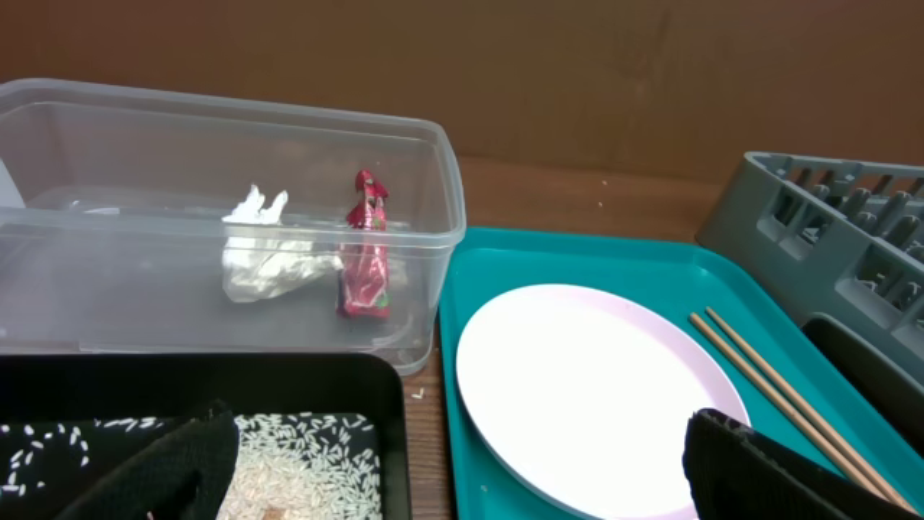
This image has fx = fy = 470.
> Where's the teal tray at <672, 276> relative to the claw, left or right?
right
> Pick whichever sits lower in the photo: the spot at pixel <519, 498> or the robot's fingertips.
the spot at pixel <519, 498>
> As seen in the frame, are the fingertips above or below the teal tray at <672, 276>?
below
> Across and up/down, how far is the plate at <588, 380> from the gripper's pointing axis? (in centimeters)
8.4 cm to the right, 13.9 cm down
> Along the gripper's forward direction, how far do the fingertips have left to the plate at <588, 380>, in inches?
7.0 in
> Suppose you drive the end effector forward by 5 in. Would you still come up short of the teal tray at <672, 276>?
yep
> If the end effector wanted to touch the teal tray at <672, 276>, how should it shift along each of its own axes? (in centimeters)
19.9 cm to the right, 13.8 cm down, 32.5 cm forward
